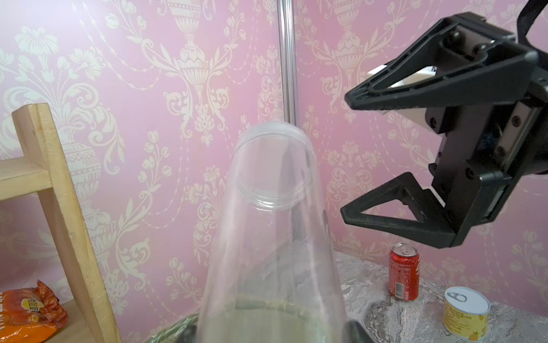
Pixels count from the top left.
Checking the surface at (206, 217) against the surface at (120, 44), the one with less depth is the surface at (120, 44).
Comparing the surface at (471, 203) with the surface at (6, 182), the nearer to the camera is the surface at (471, 203).
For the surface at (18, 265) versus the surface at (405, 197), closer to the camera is the surface at (405, 197).
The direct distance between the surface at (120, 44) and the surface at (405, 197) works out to 54.8 cm.
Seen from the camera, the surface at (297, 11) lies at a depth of 81.5 cm.
